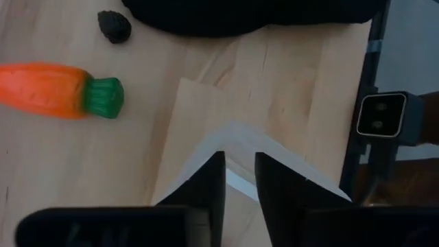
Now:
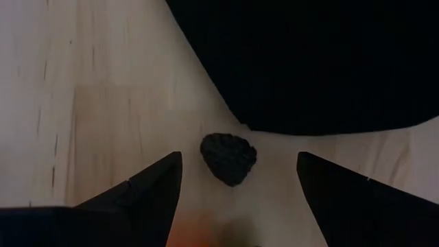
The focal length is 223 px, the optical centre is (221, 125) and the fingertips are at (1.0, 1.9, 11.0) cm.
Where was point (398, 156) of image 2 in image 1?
[226, 68]
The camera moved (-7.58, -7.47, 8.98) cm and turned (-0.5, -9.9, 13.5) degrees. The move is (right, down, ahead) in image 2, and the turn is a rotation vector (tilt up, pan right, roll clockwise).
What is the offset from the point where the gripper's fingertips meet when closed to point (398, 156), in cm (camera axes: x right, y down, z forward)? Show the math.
Same point in image 1: (226, 68)
Lens distortion: small
With the camera's turn undone = (226, 68) rotated by (0.5, 9.9, -13.5) degrees = (251, 61)
Parallax in x = 251 - 398 = -147 px
Pixels from centre = 251 - 221 = 30 px
Depth = (focal length × move right - pixels from centre × move ahead) / parallax = (223 × (-7.58) - 30 × 8.98) / (-147) = (-1690.34 - 269.4) / (-147) = -1959.74 / (-147) = 13.3 cm
Right of the camera ≈ 10.8 cm
Down from the camera ≈ 1.9 cm
From the fingertips = (right, down, depth) - fingertips = (10.8, 1.9, 13.3) - (1.0, 1.9, 11.0) = (9.8, 0.0, 2.3) cm
Between the fingers? no
